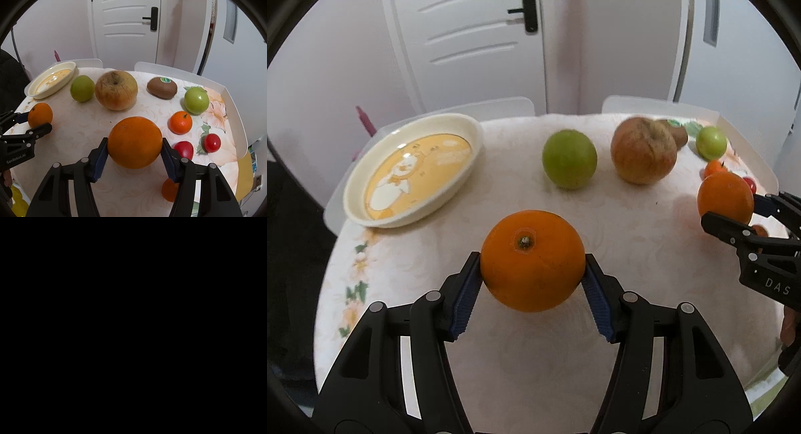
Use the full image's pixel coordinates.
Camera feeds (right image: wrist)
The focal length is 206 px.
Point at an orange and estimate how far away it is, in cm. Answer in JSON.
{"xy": [533, 260], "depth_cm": 8.6}
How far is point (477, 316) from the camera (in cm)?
13.0
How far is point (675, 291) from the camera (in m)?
0.124
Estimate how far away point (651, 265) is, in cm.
14.1
